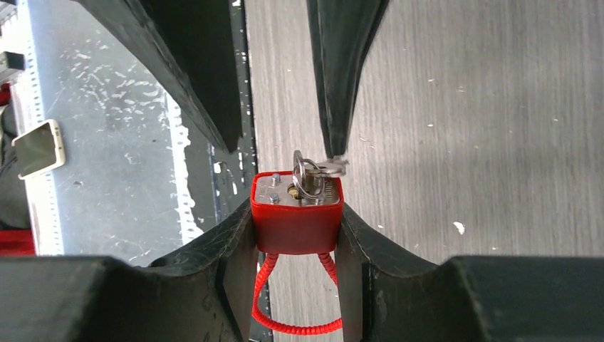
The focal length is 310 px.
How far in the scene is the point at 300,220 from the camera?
0.371ft

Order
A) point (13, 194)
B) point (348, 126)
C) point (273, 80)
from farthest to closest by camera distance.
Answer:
1. point (13, 194)
2. point (273, 80)
3. point (348, 126)

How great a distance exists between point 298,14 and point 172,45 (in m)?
0.245

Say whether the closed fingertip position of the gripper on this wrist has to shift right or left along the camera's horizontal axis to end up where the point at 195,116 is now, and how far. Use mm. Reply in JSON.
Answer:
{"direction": "left", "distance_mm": 30}

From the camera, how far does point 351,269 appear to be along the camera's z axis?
88 mm

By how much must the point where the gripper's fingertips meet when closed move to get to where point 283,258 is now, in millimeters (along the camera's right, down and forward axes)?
(-18, 75, 177)

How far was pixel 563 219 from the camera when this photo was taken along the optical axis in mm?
208

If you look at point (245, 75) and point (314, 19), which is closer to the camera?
point (314, 19)

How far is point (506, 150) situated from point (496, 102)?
35mm

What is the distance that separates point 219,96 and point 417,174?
0.645 ft

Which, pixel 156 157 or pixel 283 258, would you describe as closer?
pixel 283 258

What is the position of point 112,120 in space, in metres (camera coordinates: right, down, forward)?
(-0.279, -0.076, 0.444)

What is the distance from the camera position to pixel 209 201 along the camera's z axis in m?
0.366

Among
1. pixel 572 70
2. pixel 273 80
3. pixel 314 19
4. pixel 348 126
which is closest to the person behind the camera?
pixel 314 19

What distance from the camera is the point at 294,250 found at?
0.125 m

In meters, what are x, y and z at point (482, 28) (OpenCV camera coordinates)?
(0.128, -0.103, 0.219)

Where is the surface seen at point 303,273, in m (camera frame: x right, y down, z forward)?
(0.000, 0.104, 0.316)

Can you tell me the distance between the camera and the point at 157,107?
1.291 ft

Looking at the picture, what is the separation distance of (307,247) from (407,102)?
173 millimetres

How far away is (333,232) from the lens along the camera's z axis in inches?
4.70

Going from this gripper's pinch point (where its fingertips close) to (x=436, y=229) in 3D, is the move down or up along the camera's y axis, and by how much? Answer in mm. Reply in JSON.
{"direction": "down", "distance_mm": 30}

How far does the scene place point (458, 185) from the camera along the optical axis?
0.780ft

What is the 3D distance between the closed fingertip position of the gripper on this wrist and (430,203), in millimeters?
145

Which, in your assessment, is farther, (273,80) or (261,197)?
(273,80)

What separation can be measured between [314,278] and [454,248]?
136 millimetres

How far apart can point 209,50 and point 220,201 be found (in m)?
0.289

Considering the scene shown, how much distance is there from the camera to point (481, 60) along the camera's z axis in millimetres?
221
